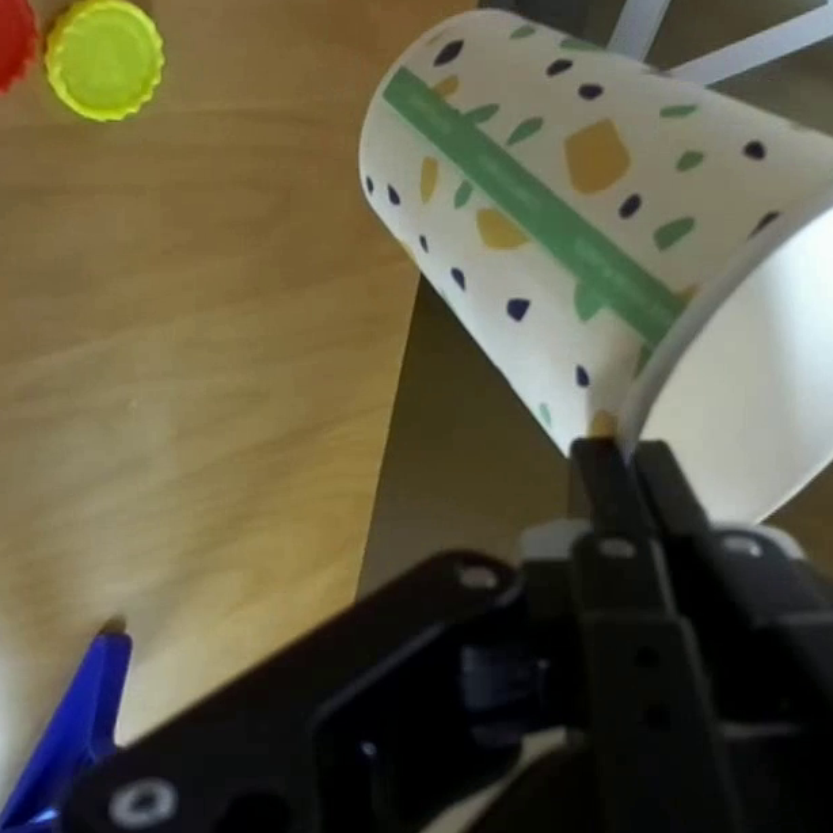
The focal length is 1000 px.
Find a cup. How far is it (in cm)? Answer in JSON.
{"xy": [687, 263], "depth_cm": 15.6}
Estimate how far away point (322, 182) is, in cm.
35.3
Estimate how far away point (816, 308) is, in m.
0.20
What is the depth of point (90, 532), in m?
0.35
